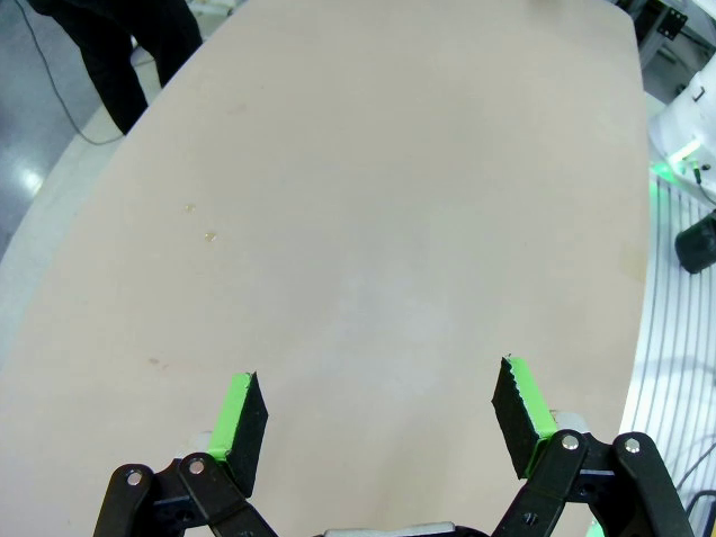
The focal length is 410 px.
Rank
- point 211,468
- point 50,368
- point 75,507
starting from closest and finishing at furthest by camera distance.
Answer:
point 211,468
point 75,507
point 50,368

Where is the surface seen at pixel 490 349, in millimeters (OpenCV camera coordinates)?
(119, 73, 351)

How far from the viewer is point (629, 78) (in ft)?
1.664

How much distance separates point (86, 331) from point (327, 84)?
377 mm

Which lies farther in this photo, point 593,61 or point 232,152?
point 593,61

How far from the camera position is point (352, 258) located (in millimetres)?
374

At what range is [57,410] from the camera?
12.04 inches

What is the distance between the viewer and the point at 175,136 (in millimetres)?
415

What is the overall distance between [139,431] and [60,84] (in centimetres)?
211.7

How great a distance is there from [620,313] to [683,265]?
14.25 inches

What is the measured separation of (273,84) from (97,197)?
24.1cm

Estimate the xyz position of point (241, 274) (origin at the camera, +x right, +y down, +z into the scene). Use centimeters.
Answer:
(-10.7, 0.5, 36.4)

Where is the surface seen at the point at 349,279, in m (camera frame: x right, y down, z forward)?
(-0.008, 0.010, 0.367)

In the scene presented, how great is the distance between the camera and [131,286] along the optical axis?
354mm

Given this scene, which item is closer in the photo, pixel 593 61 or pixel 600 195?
pixel 600 195

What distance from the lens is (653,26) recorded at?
4.415 ft

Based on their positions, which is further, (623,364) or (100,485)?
(623,364)

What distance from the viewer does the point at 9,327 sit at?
44.78 inches

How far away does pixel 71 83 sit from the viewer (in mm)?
1538

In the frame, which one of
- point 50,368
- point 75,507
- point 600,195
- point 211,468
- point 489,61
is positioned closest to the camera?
point 211,468

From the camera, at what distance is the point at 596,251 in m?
0.392

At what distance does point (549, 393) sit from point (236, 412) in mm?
321

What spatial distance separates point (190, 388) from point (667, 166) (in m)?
0.866
